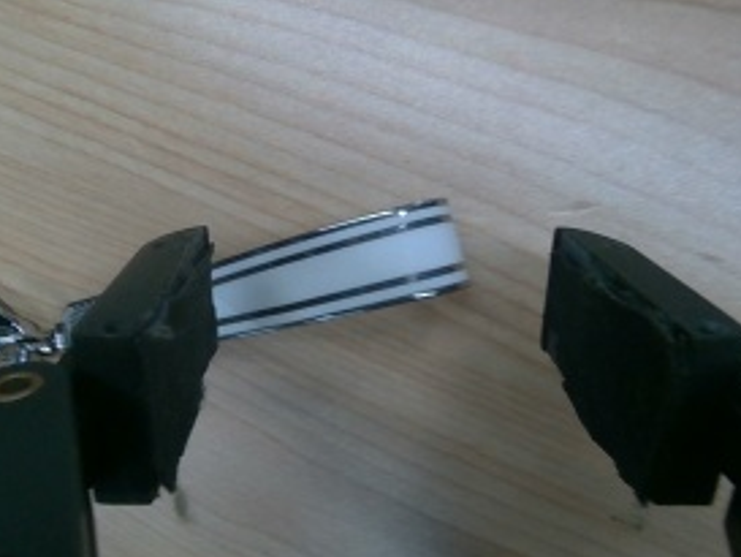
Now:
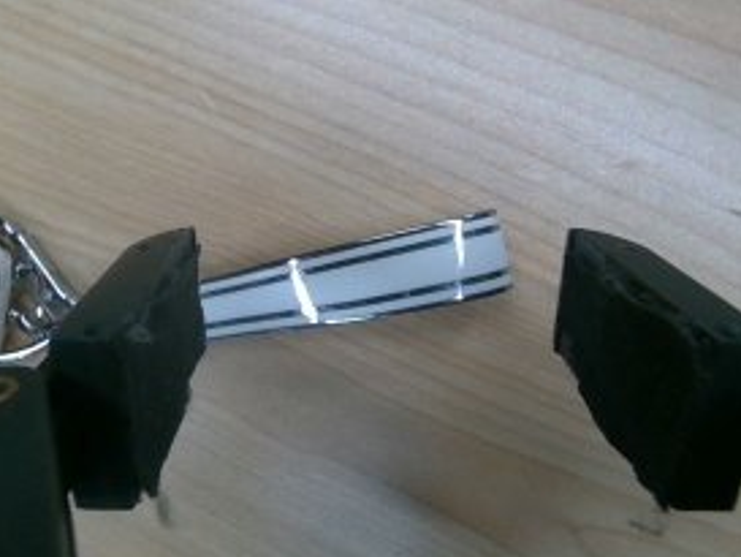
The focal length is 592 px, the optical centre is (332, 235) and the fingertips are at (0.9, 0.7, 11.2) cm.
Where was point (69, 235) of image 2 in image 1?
[4, 288]
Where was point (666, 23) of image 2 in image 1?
[615, 48]
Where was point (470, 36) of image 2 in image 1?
[404, 71]
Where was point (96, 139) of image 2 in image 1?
[30, 190]
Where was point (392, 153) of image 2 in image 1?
[323, 198]
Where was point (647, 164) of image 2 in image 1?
[602, 205]
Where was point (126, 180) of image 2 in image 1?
[59, 231]
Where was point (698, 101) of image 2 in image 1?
[657, 133]
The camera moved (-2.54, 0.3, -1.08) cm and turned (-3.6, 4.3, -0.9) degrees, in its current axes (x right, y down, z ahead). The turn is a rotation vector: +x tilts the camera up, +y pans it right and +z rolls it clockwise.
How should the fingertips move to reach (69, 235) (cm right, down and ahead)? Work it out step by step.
In image 1: (4, 288)
Lens distortion: small
Without the rotation = (4, 288) rotated by (3.6, -4.3, 0.9) degrees = (-56, 247)
Disparity in x = -56 - 69 = -125 px
Pixels from centre = -56 - 332 = -388 px
Depth = (focal length × move right - pixels from centre × move ahead) / disparity = (592 × (-2.54) - (-388) × (-1.08)) / (-125) = (-1503.68 - 419.04) / (-125) = -1922.72 / (-125) = 15.4 cm
Right of the camera = (x - centre x) × depth / focal length = (69 - 332) × 15.4 / 592 = -6.8 cm
Down from the camera = (y - centre y) × depth / focal length = (235 - 235) × 15.4 / 592 = 0.0 cm
From the fingertips = (right, down, depth) - fingertips = (-6.8, 0.0, 15.4) - (0.9, 0.7, 11.2) = (-7.7, -0.7, 4.2) cm
Between the fingers? no
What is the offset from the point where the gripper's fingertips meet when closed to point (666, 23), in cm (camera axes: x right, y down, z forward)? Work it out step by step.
In image 1: (615, 48)
Lens distortion: small
Without the rotation = (615, 48) rotated by (3.6, -4.3, 0.9) degrees = (571, 17)
Disparity in x = 571 - 666 = -95 px
Pixels from centre = 571 - 332 = 239 px
Depth = (focal length × move right - pixels from centre × move ahead) / disparity = (592 × (-2.54) - 239 × (-1.08)) / (-95) = (-1503.68 - (-258.12)) / (-95) = -1245.56 / (-95) = 13.1 cm
Right of the camera = (x - centre x) × depth / focal length = (666 - 332) × 13.1 / 592 = 7.4 cm
Down from the camera = (y - centre y) × depth / focal length = (23 - 235) × 13.1 / 592 = -4.7 cm
From the fingertips = (right, down, depth) - fingertips = (7.4, -4.7, 13.1) - (0.9, 0.7, 11.2) = (6.5, -5.4, 1.9) cm
Between the fingers? no
